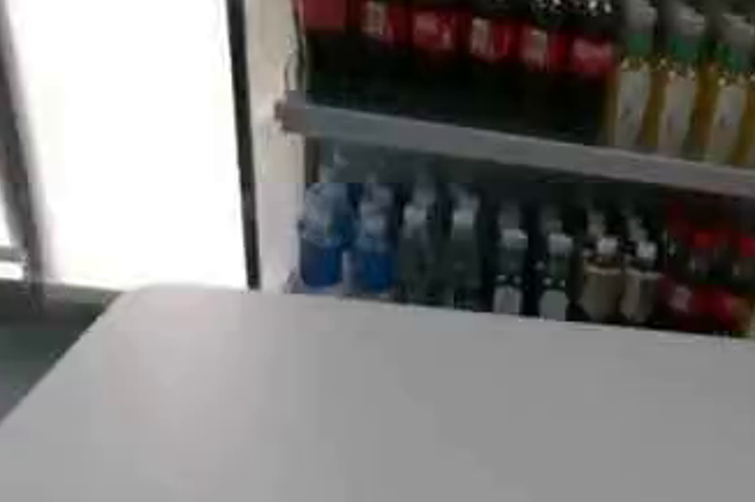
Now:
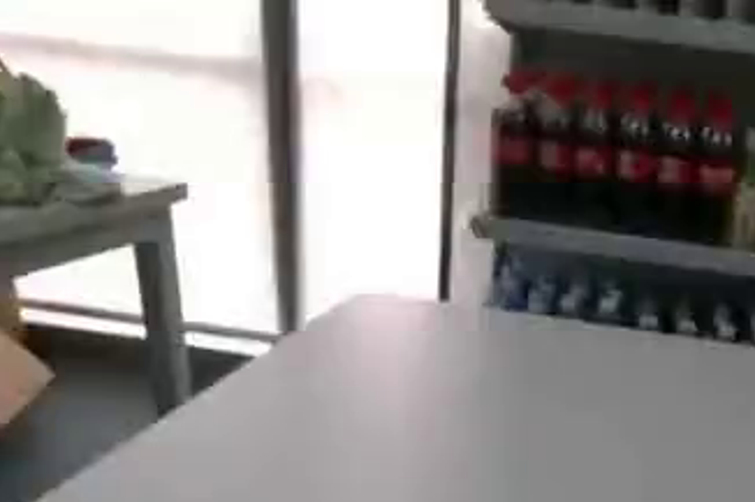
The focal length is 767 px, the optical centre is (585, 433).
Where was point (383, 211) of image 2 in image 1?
[142, 83]
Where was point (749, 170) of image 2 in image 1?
[630, 47]
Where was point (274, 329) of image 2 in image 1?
[6, 239]
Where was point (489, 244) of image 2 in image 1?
[300, 140]
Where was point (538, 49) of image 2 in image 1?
out of view
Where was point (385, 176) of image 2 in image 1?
[139, 35]
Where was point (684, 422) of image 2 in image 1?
out of view
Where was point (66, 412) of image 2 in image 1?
out of view
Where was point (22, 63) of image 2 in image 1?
out of view
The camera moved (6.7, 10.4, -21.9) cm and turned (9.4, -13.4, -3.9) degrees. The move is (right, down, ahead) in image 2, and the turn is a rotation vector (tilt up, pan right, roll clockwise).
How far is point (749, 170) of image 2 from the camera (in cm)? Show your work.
In image 1: (630, 47)
Lens distortion: small
Without the rotation = (630, 47) rotated by (-9.4, 13.4, 3.9) degrees = (829, 191)
Disparity in x = 829 - 749 = 80 px
Pixels from centre = 829 - 585 = 244 px
Depth = (focal length × move right - pixels from centre × move ahead) / disparity = (767 × 6.7 - 244 × (-21.9)) / 80 = (5138.9 - (-5343.6)) / 80 = 10482.5 / 80 = 131.0 cm
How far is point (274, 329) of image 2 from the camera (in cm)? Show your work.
In image 1: (6, 239)
Lens distortion: too large to triangulate
Estimated depth ≈ 219.7 cm
